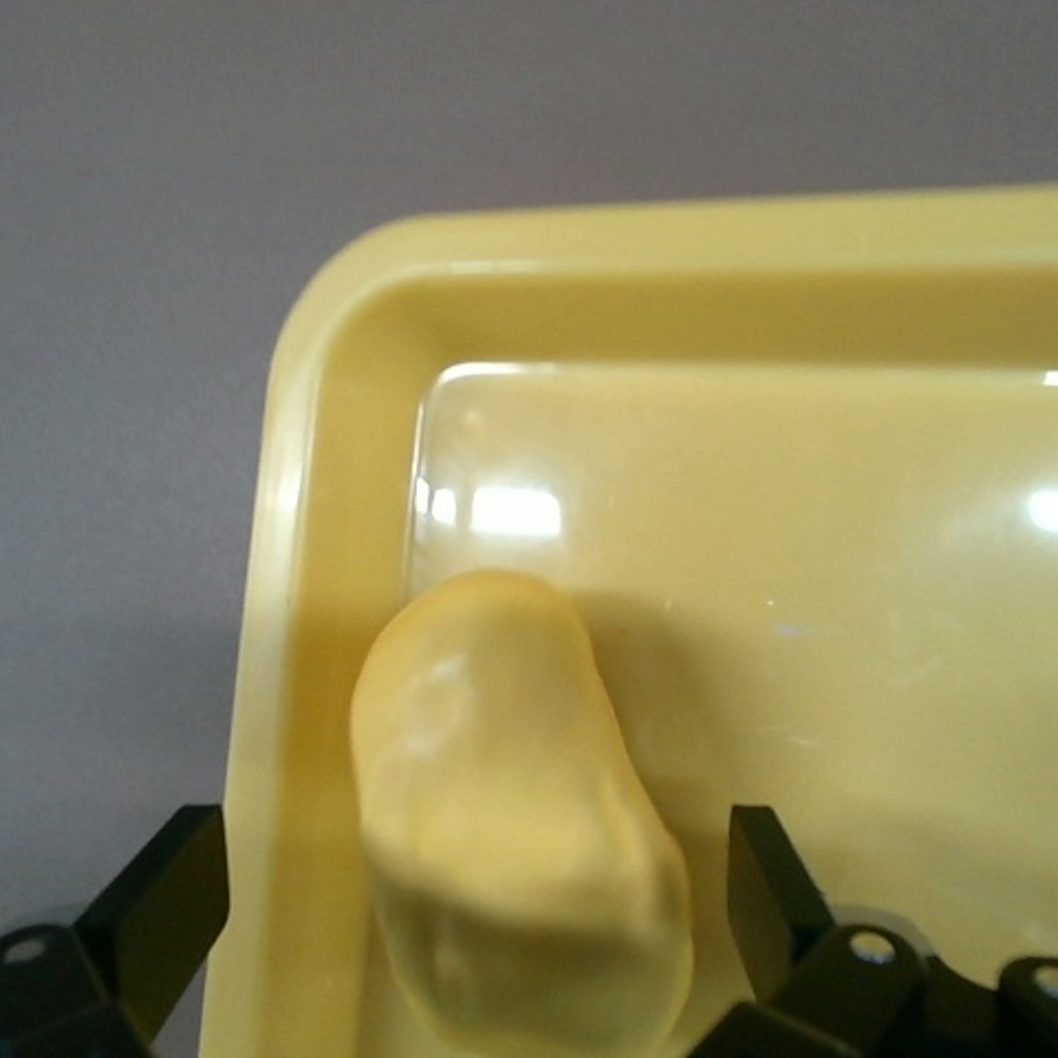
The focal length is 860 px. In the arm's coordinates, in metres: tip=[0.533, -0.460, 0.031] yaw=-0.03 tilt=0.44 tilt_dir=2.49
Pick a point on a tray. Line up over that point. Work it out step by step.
Tray: at (867, 472)
Going straight down, the gripper lands at: (480, 861)
Gap right in the picture ≈ 0.076 m
Gap up in the picture ≈ 0.076 m
Picture right, in the arm's axes = (cos(yaw), sin(yaw)) = (cos(-0.03), sin(-0.03)) = (1.000, -0.030)
Picture up, in the arm's axes = (-sin(yaw), cos(yaw)) = (0.030, 1.000)
Move = gap right · picture right + gap up · picture up = 0.076 · (1.000, -0.030) + 0.076 · (0.030, 1.000) = (0.078, 0.074) m
Target = tip + move = (0.533, -0.460) + (0.078, 0.074) = (0.611, -0.386) m
Distance to move = √(0.078² + 0.074²) = 0.108 m
Lined up already (within 0.02 m)? 0.108 ≥ 0.02, so no
